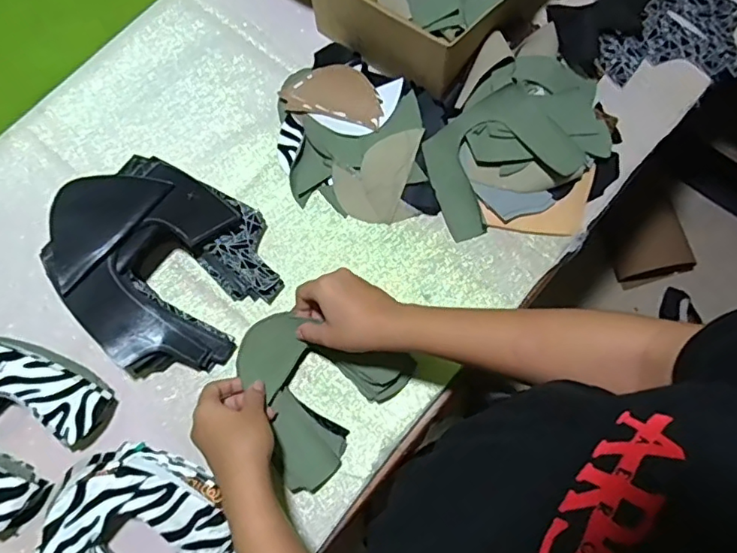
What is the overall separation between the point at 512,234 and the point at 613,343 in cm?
24.8

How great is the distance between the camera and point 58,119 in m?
0.658

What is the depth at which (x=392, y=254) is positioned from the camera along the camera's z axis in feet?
1.987

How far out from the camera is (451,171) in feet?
1.978

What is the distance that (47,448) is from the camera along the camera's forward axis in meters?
0.566

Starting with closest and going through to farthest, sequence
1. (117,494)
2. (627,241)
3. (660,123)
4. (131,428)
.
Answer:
(117,494) < (131,428) < (660,123) < (627,241)

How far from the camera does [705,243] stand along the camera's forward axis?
4.809ft

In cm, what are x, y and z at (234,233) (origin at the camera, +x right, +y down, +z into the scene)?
(-14.4, -4.7, 59.1)

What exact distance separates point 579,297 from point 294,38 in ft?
3.404

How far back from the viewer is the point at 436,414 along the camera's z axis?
55.7 cm

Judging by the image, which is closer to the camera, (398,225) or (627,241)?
(398,225)

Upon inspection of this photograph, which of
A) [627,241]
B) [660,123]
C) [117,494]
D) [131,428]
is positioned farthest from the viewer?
[627,241]

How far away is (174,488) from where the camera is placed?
51.4 centimetres

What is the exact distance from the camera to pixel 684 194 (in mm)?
1430

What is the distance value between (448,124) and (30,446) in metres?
0.559

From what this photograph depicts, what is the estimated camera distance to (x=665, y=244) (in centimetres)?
127.4

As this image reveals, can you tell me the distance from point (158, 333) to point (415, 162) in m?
0.327

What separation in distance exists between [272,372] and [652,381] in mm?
340

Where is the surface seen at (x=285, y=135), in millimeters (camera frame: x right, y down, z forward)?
(-97, -165, 641)

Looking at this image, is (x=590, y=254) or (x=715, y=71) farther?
(x=590, y=254)

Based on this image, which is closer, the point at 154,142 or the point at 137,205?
the point at 137,205

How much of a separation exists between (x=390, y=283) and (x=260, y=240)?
0.151 m

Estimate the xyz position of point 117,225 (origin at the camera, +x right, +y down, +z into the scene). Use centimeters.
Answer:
(-24.3, -4.9, 53.4)
